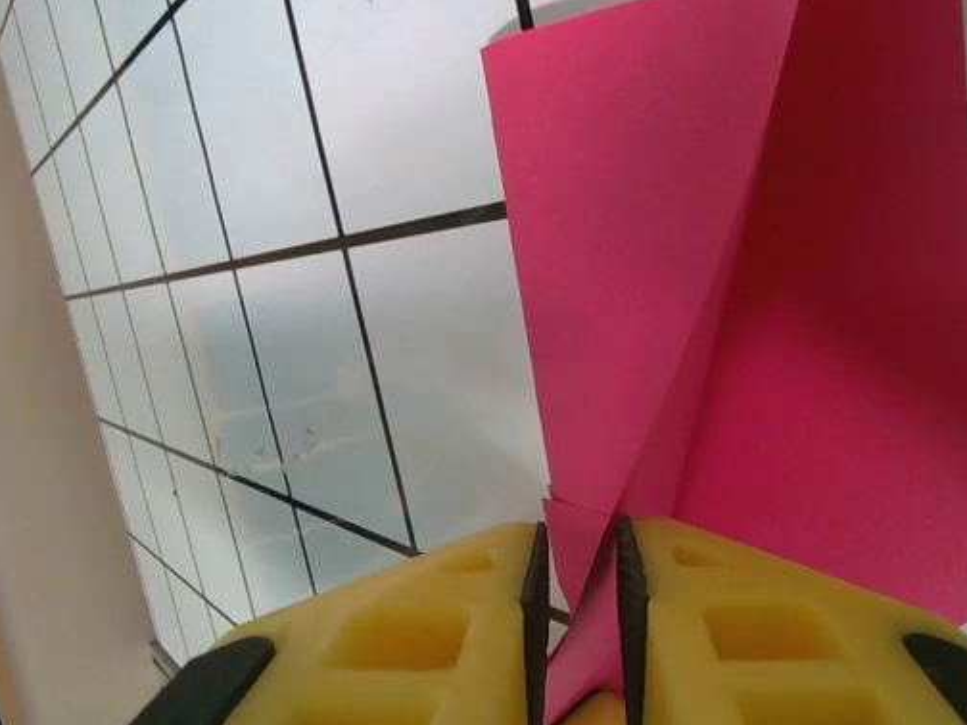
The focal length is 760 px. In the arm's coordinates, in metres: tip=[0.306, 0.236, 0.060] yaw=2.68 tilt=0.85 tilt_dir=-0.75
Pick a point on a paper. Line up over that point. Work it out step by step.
Paper: at (837, 292)
Spot straight below the gripper: (792, 438)
Offset right in the picture ≈ 0.006 m
Offset up in the picture ≈ 0.026 m
Picture right, in the arm's axes = (cos(yaw), sin(yaw)) = (cos(2.68), sin(2.68)) = (-0.895, 0.445)
Picture up, in the arm's axes = (-sin(yaw), cos(yaw)) = (-0.445, -0.895)
Move = offset right × picture right + offset up × picture up = 0.006 × (-0.895, 0.445) + 0.026 × (-0.445, -0.895) = (-0.017, -0.021) m
Target = tip + move = (0.306, 0.236) + (-0.017, -0.021) = (0.289, 0.215) m
Distance to move = √((-0.017)² + (-0.021)²) = 0.027 m
Lined up before the move (within 0.02 m)? 0.027 ≥ 0.02, so no
